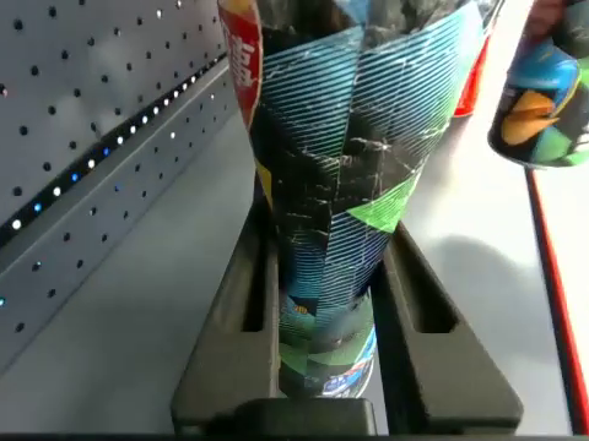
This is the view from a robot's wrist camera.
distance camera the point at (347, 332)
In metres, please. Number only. 0.105
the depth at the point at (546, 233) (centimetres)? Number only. 27.8
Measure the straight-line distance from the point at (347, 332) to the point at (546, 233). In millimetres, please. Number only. 237
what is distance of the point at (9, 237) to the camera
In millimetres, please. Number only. 185
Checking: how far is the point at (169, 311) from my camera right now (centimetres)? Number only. 24.2
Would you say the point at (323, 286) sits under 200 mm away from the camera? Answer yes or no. yes
